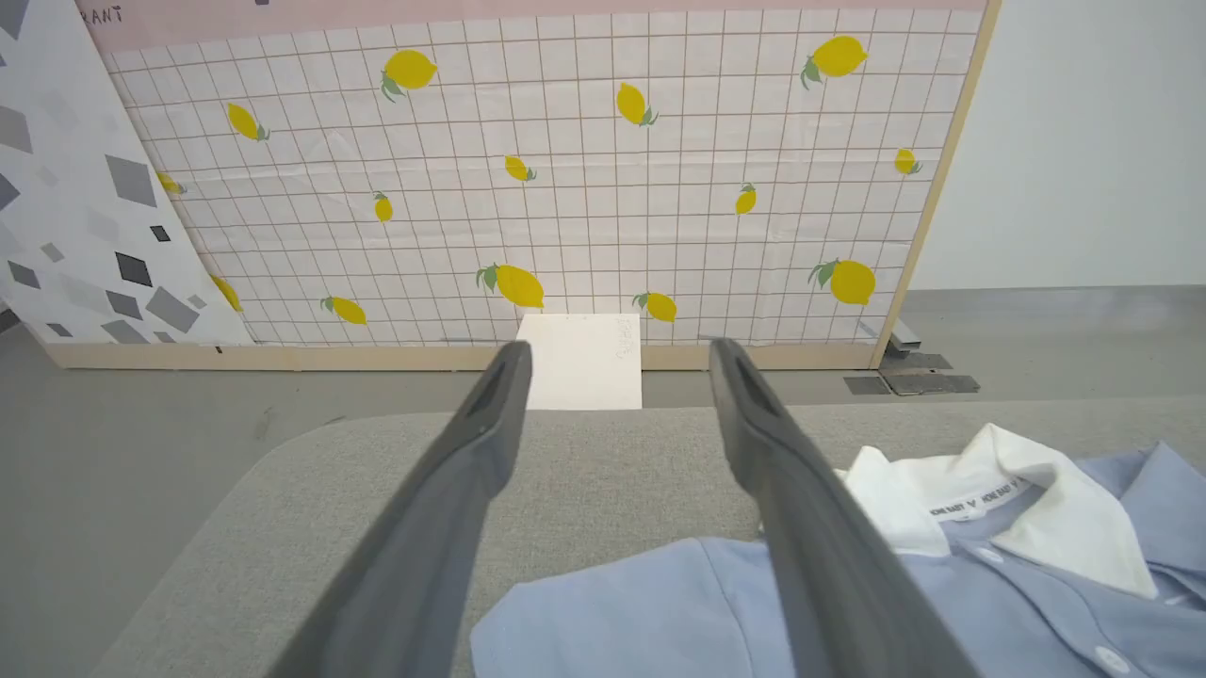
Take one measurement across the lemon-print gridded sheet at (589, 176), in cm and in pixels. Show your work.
Actual span ≈ 122.3 cm
Edges: (172, 178), (933, 176)
Apparent span = √((933 - 172)² + (178 - 176)²) = 761 px
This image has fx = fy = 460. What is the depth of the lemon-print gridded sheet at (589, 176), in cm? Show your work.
Distance from the camera = focal length × actual span / apparent span = 460 × 122.3 / 761 = 73.9 cm
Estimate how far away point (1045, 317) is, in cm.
99.9
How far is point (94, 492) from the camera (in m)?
0.743
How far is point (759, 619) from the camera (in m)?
0.219
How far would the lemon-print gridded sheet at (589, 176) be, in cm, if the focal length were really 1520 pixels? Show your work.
Distance from the camera = focal length × actual span / apparent span = 1520 × 122.3 / 761 = 244.3 cm
